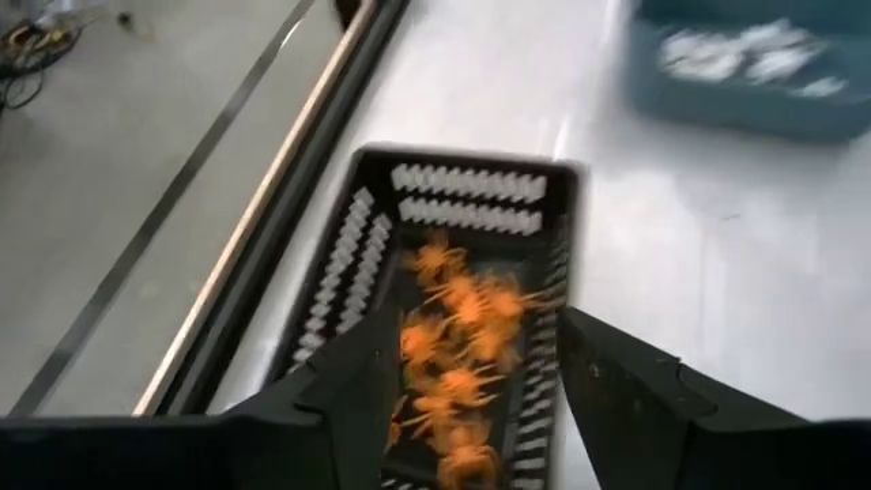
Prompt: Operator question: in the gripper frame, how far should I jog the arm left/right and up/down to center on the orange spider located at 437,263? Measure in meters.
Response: 0.012 to the left; 0.030 down

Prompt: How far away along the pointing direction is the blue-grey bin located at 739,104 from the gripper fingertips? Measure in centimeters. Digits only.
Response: 15.1

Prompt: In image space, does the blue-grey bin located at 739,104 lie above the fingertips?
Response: yes

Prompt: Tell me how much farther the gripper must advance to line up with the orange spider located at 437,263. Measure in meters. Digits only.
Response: 0.118

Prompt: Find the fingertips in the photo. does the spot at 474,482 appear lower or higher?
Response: lower

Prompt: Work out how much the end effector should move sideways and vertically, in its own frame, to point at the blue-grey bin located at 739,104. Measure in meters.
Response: 0.150 to the right; 0.049 up

